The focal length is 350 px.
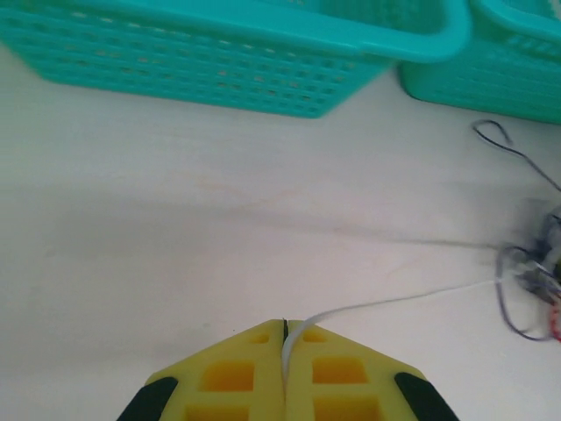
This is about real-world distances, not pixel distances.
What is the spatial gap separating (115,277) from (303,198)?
12.1 cm

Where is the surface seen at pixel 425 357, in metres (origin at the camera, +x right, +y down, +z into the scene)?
(0.088, 0.089, 0.207)

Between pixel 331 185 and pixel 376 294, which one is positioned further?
pixel 331 185

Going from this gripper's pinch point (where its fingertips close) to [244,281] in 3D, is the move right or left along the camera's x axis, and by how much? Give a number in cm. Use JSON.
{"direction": "left", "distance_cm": 2.3}

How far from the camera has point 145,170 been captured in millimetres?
208

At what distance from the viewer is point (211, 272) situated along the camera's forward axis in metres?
0.195

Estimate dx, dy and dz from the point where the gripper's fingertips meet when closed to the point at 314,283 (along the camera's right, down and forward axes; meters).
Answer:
(0.018, 0.009, 0.114)

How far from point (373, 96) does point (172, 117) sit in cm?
15.8

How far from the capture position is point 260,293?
198 mm

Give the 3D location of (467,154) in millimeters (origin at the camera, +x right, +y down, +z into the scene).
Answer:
(152, -45, 279)

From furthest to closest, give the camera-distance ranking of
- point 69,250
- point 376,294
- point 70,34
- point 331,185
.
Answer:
point 331,185 → point 376,294 → point 69,250 → point 70,34

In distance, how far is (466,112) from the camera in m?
0.297

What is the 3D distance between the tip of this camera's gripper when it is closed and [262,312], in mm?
104

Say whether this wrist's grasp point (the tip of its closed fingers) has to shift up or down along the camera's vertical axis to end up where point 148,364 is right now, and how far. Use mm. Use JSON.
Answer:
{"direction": "down", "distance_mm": 42}

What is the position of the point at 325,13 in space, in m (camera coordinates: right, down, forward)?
(0.037, -0.163, 0.285)

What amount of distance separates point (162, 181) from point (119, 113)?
54mm

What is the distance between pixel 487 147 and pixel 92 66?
0.296 meters

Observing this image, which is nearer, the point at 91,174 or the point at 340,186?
the point at 91,174

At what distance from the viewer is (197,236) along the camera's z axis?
20.1cm

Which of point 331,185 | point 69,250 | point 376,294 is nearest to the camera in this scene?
point 69,250

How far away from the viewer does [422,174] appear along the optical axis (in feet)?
0.851

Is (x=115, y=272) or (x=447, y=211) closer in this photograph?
(x=115, y=272)

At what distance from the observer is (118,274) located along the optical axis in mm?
183

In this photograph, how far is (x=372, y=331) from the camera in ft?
0.673

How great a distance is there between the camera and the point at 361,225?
0.230 meters

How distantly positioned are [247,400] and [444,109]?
30.0cm

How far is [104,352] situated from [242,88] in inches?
6.35
